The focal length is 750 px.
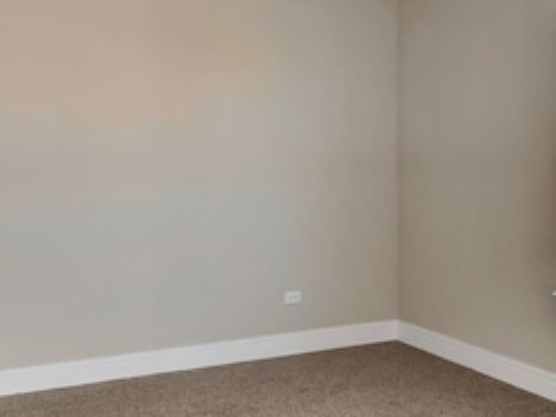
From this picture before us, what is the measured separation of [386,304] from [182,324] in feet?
5.04

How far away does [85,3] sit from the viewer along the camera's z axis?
433cm

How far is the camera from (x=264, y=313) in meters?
5.05

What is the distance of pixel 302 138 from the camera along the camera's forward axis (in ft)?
16.8

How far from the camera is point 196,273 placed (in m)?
4.82

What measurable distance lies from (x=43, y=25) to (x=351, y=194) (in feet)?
7.70

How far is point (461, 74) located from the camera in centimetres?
480

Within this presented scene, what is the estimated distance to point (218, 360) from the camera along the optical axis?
4886mm

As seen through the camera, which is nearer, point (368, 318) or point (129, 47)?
point (129, 47)

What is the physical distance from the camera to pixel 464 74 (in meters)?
4.78

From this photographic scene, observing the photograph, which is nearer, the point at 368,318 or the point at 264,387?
the point at 264,387

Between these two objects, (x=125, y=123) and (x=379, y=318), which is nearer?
(x=125, y=123)

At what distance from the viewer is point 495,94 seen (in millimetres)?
4546

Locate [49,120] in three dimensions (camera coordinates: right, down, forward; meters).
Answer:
(-1.32, -0.51, 4.31)

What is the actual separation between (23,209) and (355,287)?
2327 mm

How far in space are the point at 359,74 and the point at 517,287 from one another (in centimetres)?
182

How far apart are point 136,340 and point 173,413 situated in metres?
0.76

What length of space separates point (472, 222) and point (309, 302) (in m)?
1.23

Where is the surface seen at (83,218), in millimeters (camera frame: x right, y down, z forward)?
(-1151, 51, 4456)

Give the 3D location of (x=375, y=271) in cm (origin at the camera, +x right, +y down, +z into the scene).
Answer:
(70, 44, 543)

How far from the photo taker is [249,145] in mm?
4930
